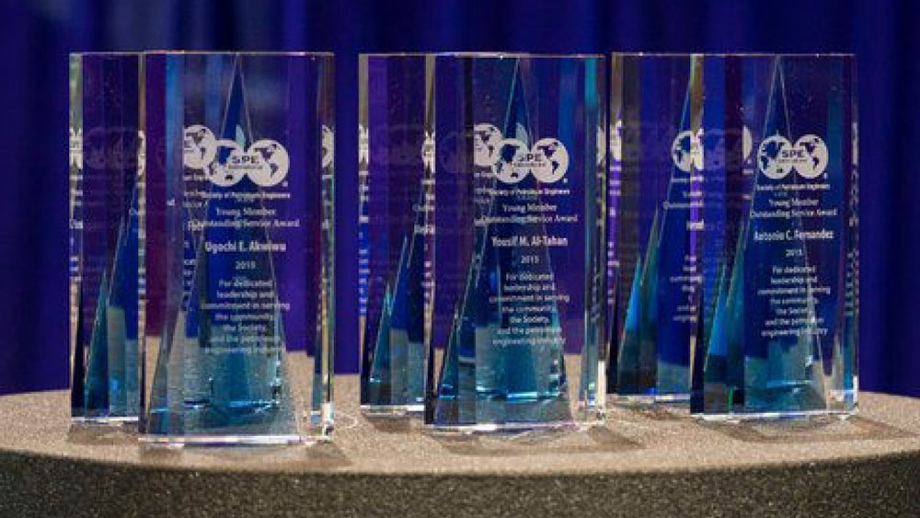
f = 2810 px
The true length of the glass award at (238, 246), not its pixel size, is 0.7 ft.
Lengthwise, the trophy base at (226, 440) comes in at around 0.3 ft.
Measured across, the glass award at (238, 246) comes to 0.3 ft.
